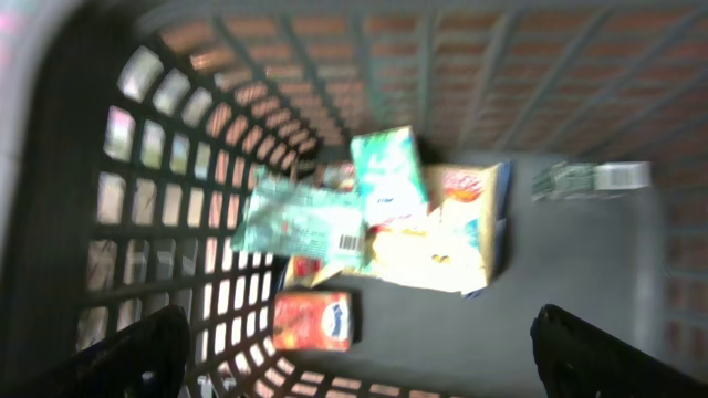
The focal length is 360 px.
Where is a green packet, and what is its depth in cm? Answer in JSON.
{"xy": [303, 221], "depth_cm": 30.1}
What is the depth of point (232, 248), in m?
0.301
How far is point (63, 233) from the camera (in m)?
0.170
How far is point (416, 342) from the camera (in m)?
0.352
